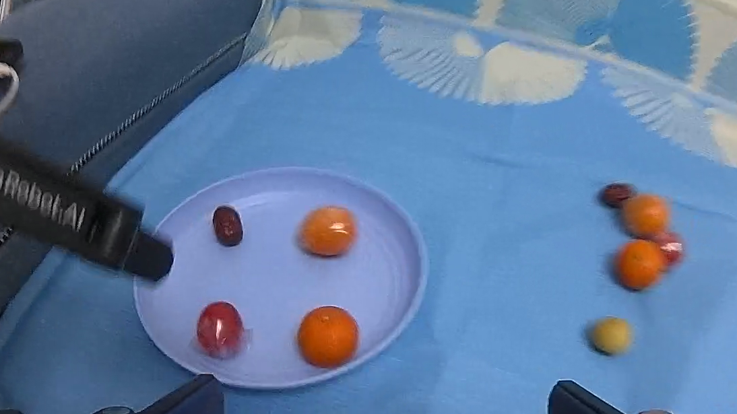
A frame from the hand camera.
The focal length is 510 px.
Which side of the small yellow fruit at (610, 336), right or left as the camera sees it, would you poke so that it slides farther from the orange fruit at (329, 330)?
Left.
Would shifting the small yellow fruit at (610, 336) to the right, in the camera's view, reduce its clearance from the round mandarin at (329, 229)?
No.
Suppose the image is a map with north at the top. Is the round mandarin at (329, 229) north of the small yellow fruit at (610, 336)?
Yes.
